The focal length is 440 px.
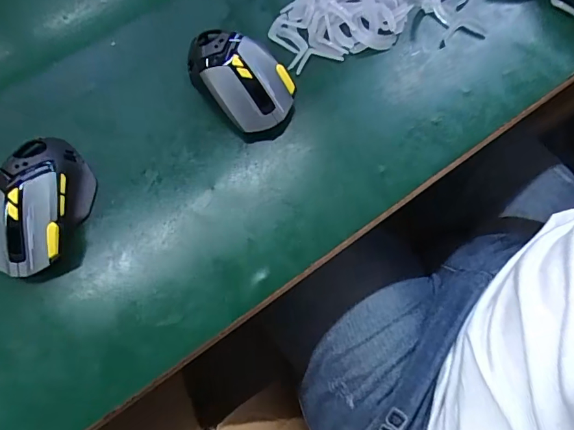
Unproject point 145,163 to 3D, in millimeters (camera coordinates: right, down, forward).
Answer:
(-123, -45, 376)

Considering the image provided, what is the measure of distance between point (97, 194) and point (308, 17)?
0.254m

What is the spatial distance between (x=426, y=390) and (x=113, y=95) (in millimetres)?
402

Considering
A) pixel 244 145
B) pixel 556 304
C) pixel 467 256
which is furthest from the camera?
pixel 467 256

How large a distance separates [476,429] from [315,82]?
32.3 cm

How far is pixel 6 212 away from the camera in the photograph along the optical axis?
323mm

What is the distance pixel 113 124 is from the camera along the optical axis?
39.2cm

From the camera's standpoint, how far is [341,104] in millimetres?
411

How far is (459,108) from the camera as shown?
0.402 meters

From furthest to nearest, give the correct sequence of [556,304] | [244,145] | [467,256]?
[467,256] > [244,145] > [556,304]

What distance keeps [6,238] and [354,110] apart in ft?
1.014

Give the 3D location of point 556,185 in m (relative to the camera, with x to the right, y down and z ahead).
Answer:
(0.308, -0.034, 0.506)

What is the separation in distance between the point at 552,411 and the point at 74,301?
13.67 inches

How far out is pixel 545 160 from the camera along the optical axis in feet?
2.019

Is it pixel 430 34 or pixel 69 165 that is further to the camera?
pixel 430 34

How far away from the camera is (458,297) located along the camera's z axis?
423mm

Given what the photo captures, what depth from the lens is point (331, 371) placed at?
44.3 cm

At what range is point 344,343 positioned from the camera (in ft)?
1.421

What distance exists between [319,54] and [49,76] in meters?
0.252

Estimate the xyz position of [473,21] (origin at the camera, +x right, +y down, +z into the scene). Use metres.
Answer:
(0.181, -0.188, 0.429)

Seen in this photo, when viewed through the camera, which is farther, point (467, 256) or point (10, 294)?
point (467, 256)

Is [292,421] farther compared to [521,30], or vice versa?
[292,421]

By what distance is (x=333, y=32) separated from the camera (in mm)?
416
